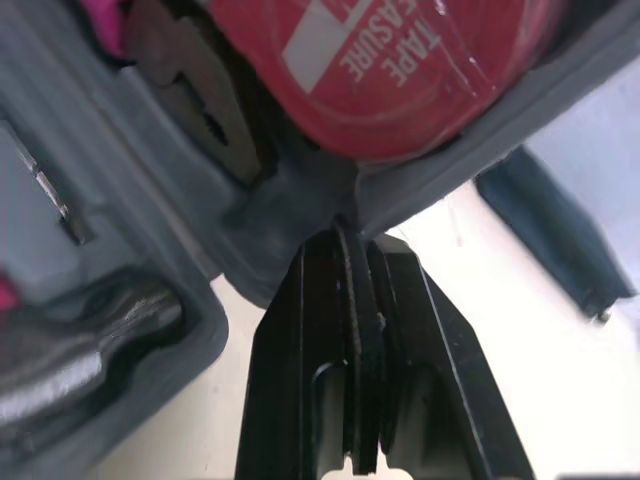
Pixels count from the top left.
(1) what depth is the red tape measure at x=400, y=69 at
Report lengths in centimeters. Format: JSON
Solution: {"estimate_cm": 6.1}
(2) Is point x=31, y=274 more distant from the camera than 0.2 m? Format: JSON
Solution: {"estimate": false}
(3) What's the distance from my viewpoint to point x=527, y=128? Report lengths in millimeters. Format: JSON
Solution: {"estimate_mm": 58}
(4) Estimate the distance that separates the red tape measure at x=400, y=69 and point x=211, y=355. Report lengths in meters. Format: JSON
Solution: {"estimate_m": 0.097}
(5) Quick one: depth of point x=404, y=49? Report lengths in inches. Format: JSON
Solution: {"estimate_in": 2.4}
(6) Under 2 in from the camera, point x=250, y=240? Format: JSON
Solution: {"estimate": false}
